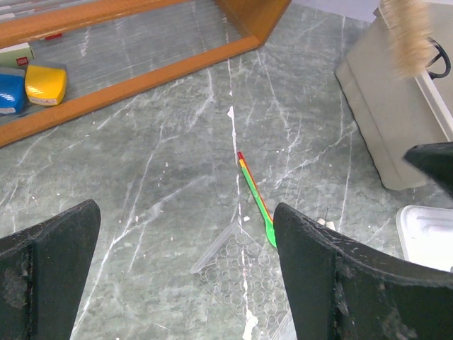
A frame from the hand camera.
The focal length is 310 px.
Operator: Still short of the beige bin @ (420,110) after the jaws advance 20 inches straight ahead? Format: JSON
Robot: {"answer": false}
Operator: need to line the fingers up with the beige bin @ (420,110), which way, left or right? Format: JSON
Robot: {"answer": "right"}
